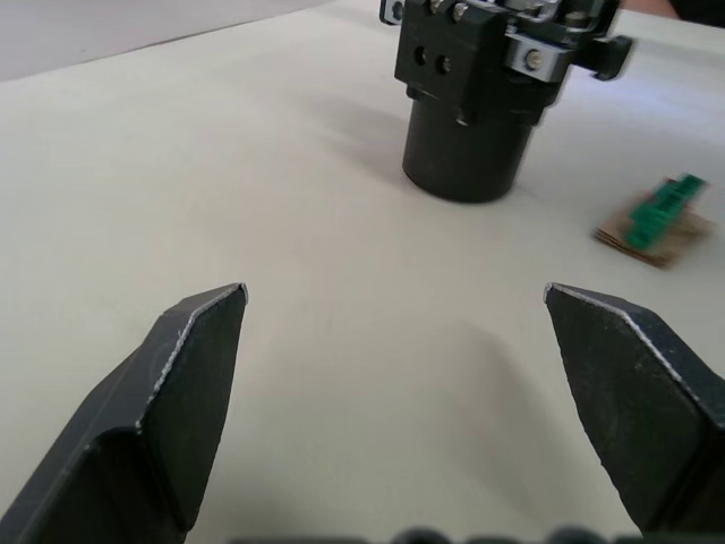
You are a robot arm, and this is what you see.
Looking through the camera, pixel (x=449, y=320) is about 127 millimetres away.
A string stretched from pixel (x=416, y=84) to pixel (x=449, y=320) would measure 86 millimetres.
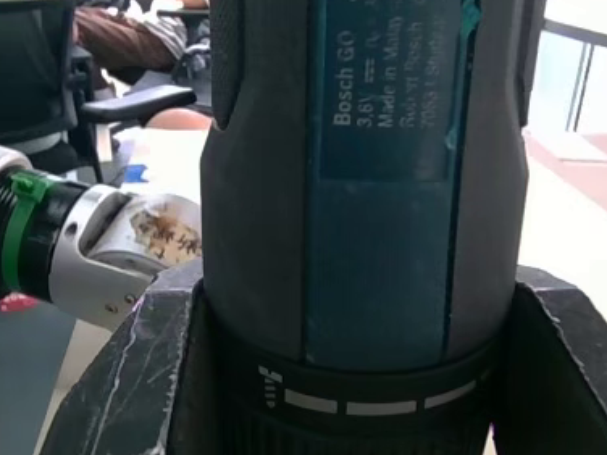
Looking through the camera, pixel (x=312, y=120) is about 62 millimetres away.
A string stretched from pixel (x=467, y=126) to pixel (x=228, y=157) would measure 24 millimetres.
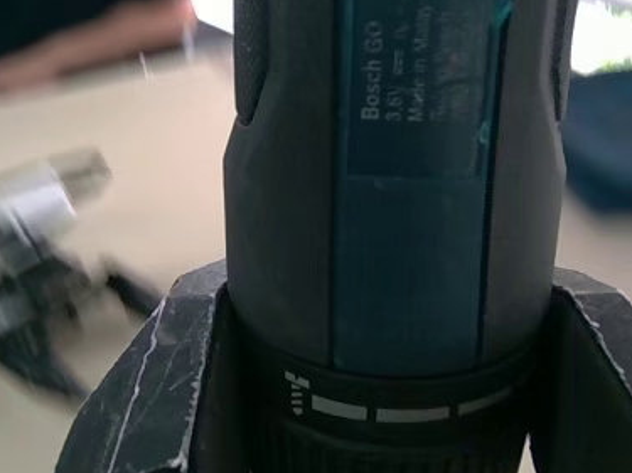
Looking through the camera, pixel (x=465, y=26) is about 58 millimetres away.
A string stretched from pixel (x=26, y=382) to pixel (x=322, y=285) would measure 353 millimetres.
